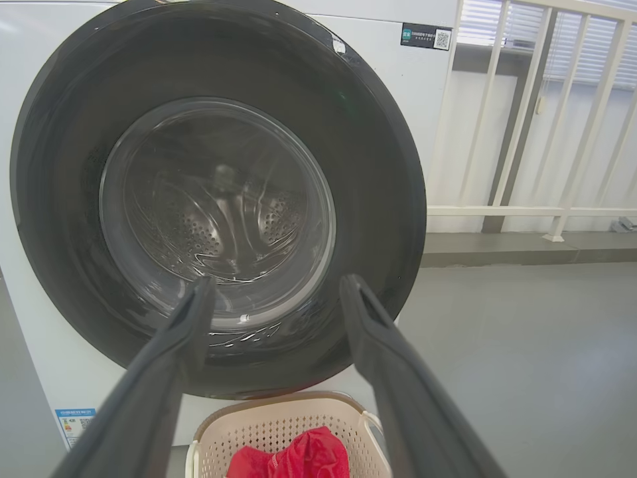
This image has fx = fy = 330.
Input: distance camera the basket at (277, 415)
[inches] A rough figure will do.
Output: The basket at (277, 415) sits about 21 in away.
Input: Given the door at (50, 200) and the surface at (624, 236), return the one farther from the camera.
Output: I think the surface at (624, 236).
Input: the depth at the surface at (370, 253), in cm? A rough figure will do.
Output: About 39 cm.
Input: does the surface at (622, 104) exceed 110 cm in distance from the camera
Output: Yes
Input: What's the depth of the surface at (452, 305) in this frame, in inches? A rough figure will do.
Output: Its depth is about 44 in.
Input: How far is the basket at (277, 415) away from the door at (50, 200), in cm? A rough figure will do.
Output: Estimated: 46 cm.
